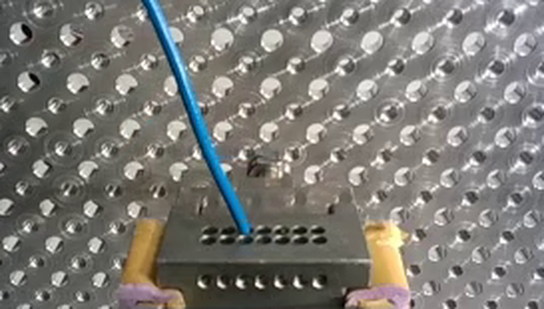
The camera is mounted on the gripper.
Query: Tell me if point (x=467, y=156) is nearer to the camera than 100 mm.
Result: No
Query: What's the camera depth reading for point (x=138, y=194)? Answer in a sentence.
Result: The photo places point (x=138, y=194) at a depth of 269 mm.
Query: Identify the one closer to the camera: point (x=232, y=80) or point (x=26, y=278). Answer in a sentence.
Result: Of point (x=232, y=80) and point (x=26, y=278), the one in front from the camera's view is point (x=232, y=80).
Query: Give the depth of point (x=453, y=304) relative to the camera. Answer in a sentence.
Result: Point (x=453, y=304) sits 297 mm from the camera.
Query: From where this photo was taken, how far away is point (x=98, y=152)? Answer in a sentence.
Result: In this image, the depth of point (x=98, y=152) is roughly 260 mm.
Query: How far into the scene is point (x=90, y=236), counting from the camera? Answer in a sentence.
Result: The distance from the camera to point (x=90, y=236) comes out to 278 mm.
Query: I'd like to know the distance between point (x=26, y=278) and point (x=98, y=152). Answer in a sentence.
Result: Measured in 3D, the distance from point (x=26, y=278) to point (x=98, y=152) is 80 mm.
